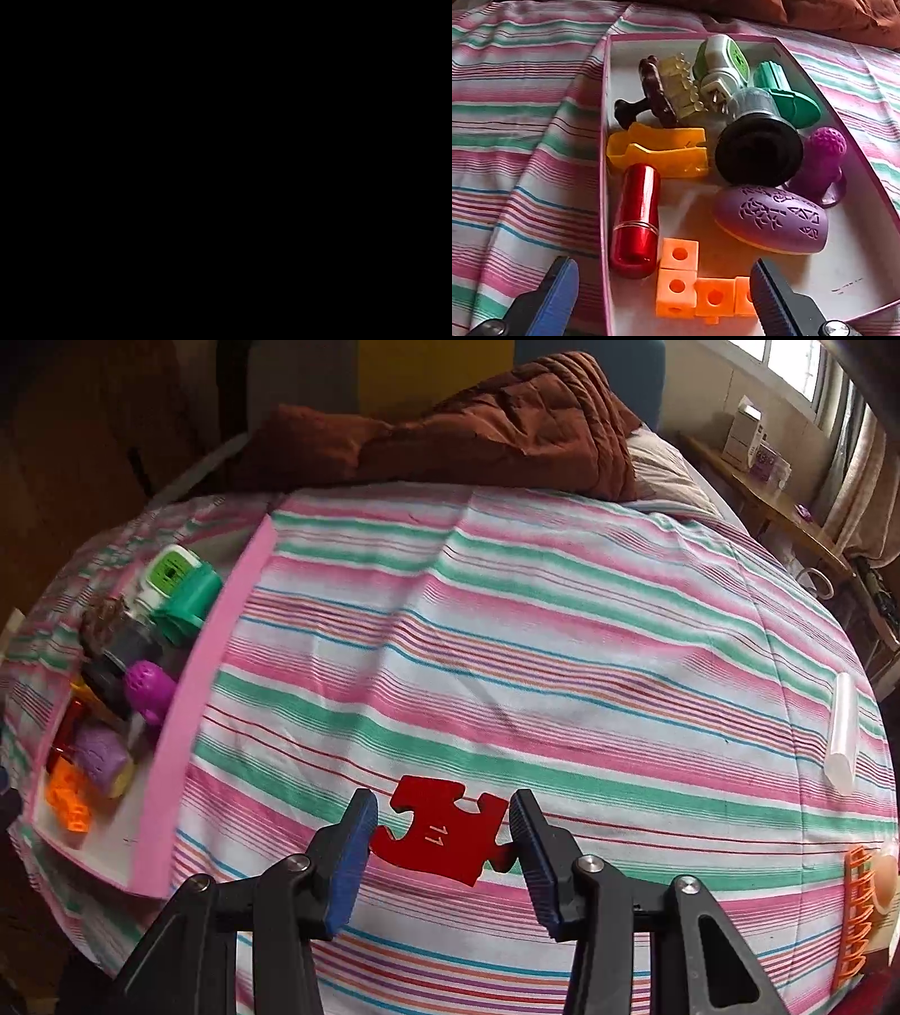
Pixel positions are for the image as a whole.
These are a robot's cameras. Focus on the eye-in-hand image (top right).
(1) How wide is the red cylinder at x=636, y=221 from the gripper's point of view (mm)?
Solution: 24 mm.
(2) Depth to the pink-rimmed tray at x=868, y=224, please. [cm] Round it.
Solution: 21 cm.
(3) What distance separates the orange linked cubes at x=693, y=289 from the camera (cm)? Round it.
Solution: 16 cm.
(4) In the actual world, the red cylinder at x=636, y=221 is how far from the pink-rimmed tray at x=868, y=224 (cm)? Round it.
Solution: 17 cm.
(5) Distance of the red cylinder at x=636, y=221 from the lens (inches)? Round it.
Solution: 7 in.
